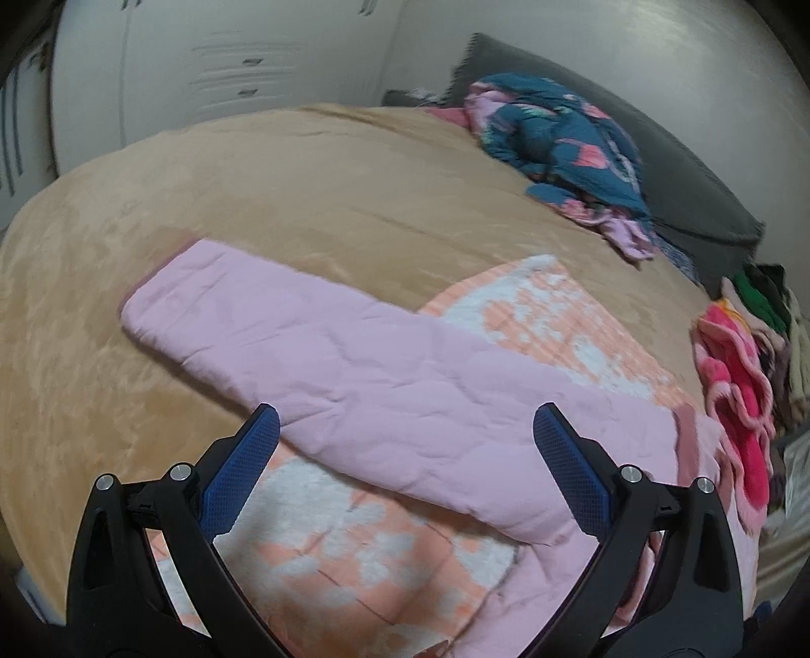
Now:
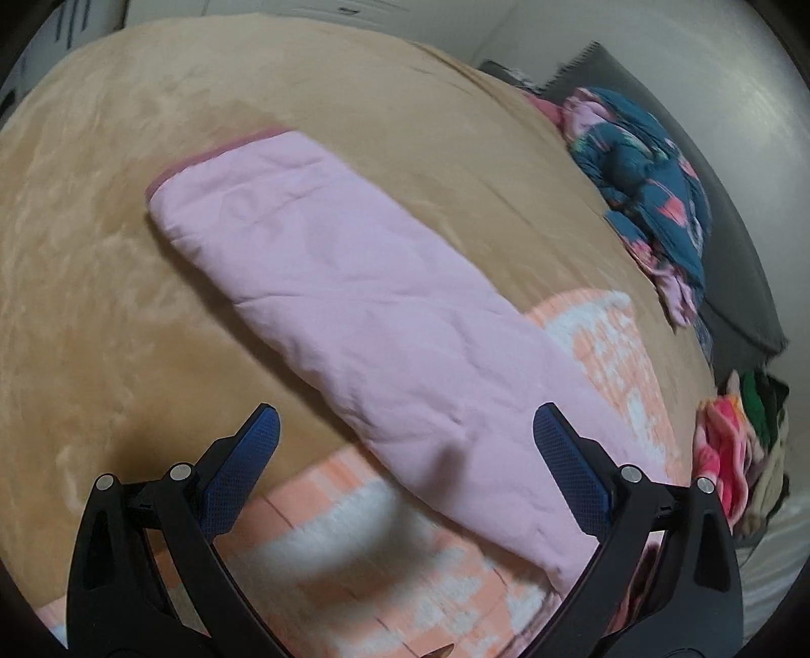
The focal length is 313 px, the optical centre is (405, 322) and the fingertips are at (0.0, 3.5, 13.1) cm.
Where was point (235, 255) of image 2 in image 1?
[174, 335]
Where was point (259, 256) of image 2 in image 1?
[188, 331]
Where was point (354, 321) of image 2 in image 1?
[248, 352]
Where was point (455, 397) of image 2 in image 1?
[330, 384]
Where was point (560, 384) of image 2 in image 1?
[455, 355]
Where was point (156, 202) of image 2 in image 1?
[124, 317]
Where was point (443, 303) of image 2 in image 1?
[318, 324]
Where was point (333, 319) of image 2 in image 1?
[234, 354]
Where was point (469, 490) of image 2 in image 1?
[350, 448]
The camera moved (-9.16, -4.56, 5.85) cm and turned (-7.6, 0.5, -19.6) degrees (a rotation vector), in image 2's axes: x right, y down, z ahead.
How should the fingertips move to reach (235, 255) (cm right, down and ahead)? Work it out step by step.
Match in image 1: (174, 335)
Lens distortion: too large to triangulate
Depth by eye ≈ 14.4 cm
Right of the camera ≈ -8.9 cm
Down from the camera ≈ -3.5 cm
From the fingertips = (right, down, depth) - fingertips = (-8.9, -3.5, 14.4) - (0.0, 3.5, 13.1) = (-8.9, -7.0, 1.3) cm
If I closed now, would that point be between the fingertips? no
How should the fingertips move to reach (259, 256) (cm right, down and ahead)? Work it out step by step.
Match in image 1: (188, 331)
Lens distortion: too large to triangulate
Depth by eye ≈ 15.0 cm
Right of the camera ≈ -7.7 cm
Down from the camera ≈ -3.5 cm
From the fingertips = (right, down, depth) - fingertips = (-7.7, -3.5, 15.0) - (0.0, 3.5, 13.1) = (-7.7, -7.0, 1.9) cm
If I closed now, would that point be between the fingertips? no
